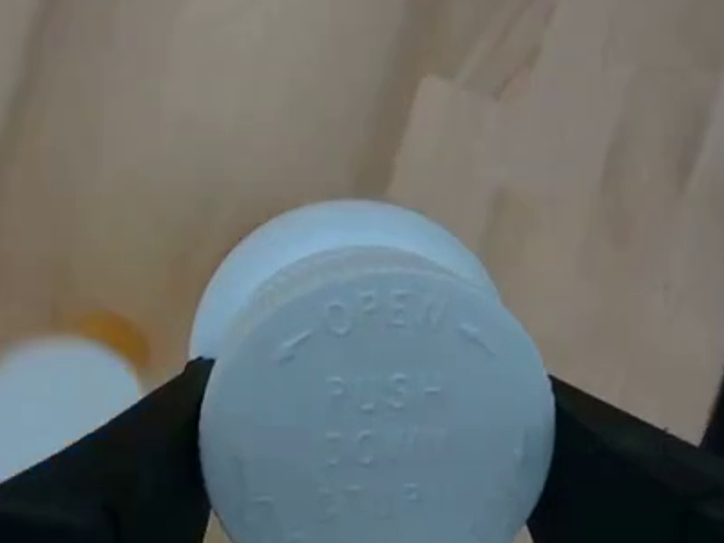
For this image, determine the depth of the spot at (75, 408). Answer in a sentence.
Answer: Looking through the camera, the spot at (75, 408) is about 14.9 cm away.
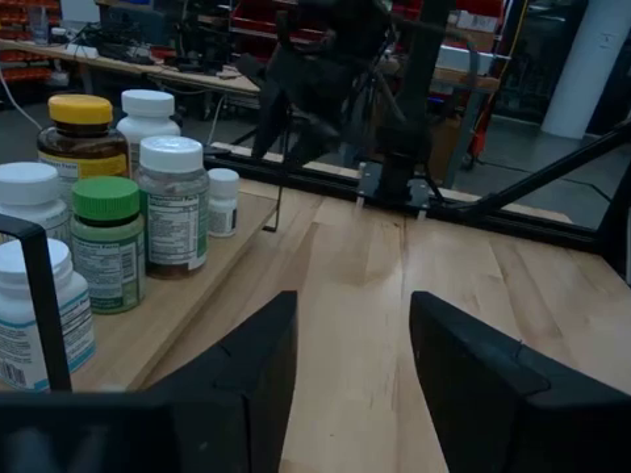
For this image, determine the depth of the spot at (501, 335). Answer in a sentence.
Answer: Looking through the camera, the spot at (501, 335) is about 7.9 cm away.
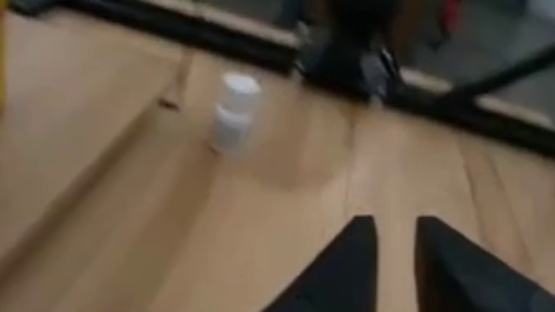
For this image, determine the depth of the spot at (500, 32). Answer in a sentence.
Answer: Looking through the camera, the spot at (500, 32) is about 456.7 cm away.
